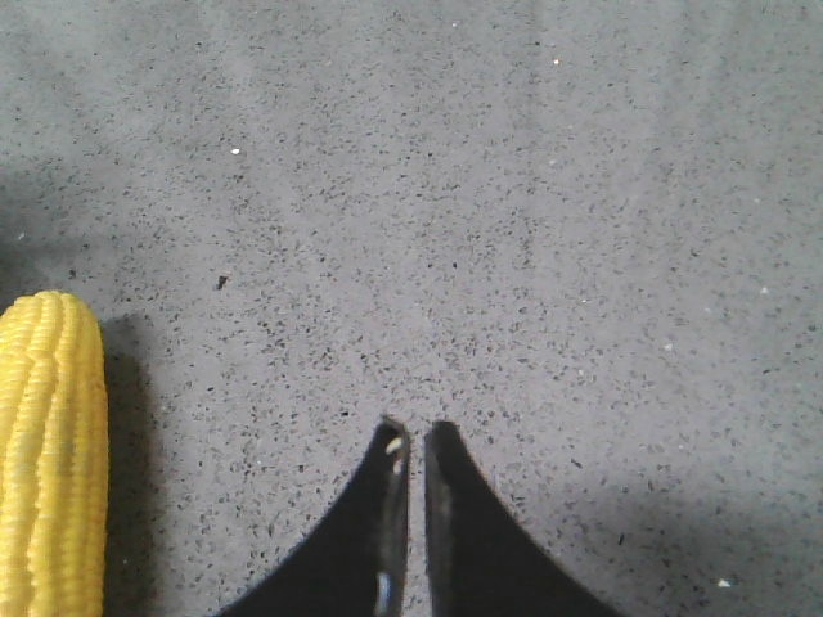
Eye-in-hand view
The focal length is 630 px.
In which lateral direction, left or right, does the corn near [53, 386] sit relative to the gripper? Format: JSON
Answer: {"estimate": "left"}
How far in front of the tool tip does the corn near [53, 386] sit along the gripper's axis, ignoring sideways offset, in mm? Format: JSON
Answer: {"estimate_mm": 98}
